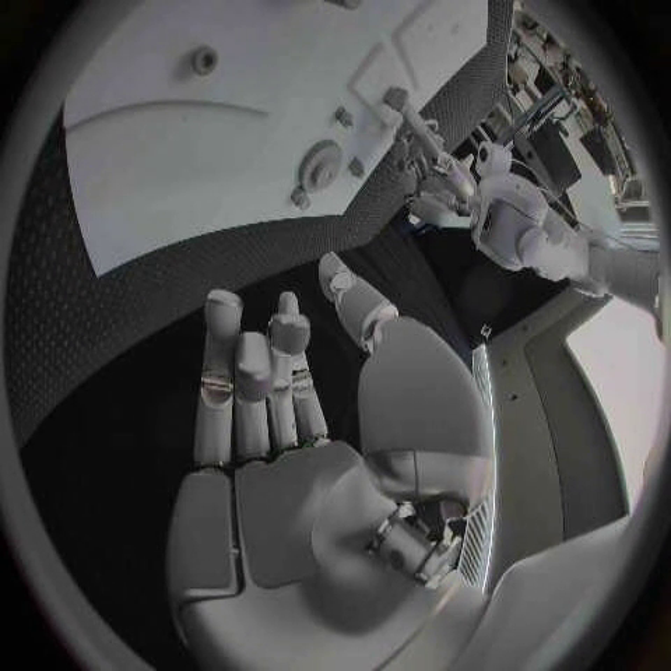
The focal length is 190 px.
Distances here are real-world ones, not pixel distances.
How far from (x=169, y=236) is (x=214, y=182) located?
0.058m

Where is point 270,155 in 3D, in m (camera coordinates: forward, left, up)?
(0.144, 0.057, 0.137)

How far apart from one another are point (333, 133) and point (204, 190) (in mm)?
146

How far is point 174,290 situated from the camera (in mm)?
180

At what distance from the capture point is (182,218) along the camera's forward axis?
0.125 metres

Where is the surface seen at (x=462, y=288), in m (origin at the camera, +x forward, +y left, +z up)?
(2.283, -1.896, 0.528)

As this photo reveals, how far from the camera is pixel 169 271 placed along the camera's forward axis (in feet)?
0.513

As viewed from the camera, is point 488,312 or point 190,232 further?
point 488,312

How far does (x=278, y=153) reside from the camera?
147mm

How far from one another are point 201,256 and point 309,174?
0.480ft

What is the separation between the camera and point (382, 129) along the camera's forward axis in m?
0.202

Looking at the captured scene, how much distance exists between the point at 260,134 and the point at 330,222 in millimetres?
257

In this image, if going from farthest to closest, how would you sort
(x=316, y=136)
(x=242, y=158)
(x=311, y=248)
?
(x=311, y=248), (x=316, y=136), (x=242, y=158)

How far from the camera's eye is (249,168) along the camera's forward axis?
14.0cm

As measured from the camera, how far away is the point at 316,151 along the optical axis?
167 mm

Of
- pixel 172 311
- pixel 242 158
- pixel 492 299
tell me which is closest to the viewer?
pixel 242 158

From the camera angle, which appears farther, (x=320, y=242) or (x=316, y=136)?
(x=320, y=242)

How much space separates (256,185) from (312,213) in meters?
0.137

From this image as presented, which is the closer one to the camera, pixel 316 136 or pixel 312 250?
pixel 316 136

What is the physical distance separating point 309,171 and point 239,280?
181 millimetres

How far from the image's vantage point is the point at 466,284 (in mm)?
2222

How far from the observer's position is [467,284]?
7.265ft

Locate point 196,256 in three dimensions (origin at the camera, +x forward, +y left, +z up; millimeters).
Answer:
(175, 152, 71)
